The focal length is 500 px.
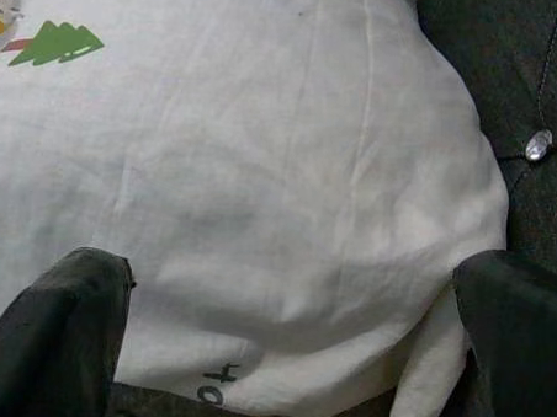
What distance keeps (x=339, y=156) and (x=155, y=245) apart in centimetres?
9.9

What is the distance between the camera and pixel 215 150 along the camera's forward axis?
0.240m

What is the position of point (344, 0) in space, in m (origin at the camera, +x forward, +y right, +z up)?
(0.320, 0.041, 0.129)

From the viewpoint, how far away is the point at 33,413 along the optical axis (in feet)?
0.191

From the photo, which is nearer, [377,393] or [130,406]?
[377,393]

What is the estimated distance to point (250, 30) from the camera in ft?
0.915

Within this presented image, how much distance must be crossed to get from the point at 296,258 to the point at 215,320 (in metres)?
0.052

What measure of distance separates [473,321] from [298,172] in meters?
0.152

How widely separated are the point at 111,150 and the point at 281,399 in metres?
0.156

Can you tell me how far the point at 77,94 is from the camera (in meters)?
0.247

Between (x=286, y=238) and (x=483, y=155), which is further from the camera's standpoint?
(x=483, y=155)

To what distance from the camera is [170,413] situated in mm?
307

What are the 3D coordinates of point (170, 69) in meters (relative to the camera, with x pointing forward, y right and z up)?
(0.256, -0.055, 0.070)

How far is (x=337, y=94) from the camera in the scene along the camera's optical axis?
26.7 cm

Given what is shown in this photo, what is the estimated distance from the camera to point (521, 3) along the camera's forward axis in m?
0.345

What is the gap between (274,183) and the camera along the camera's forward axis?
24.0 cm

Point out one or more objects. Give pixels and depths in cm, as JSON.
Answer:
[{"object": "pillow", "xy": [235, 153], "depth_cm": 24.1}]

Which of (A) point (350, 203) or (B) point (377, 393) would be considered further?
(B) point (377, 393)
